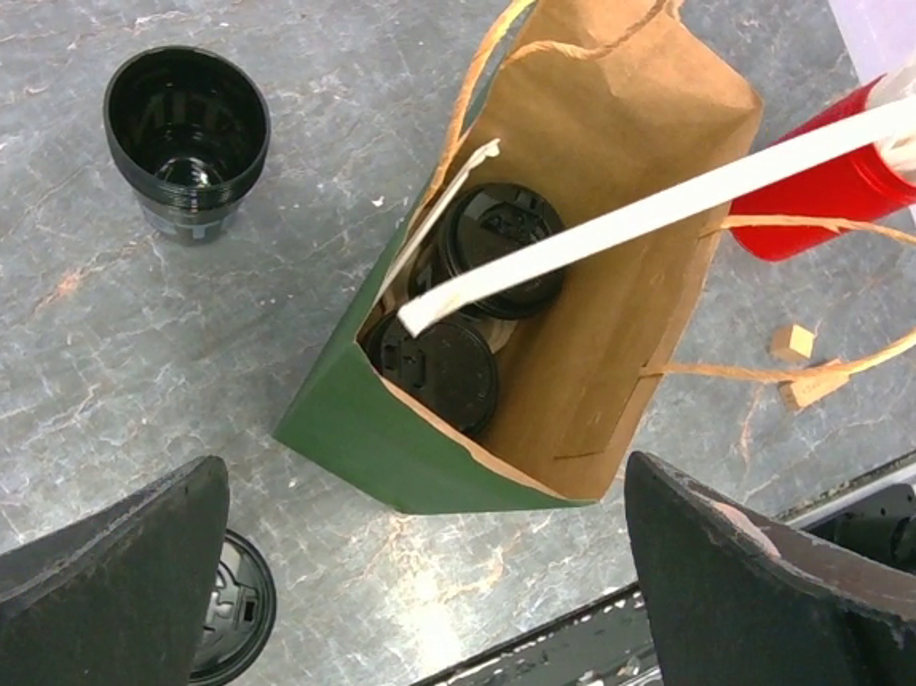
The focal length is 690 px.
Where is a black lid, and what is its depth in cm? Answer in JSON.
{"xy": [240, 610], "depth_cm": 40.0}
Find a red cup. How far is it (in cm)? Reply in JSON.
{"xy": [851, 187], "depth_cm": 55.0}
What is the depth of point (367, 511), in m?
0.495
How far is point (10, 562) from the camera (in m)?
0.089
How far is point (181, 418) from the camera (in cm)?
46.6
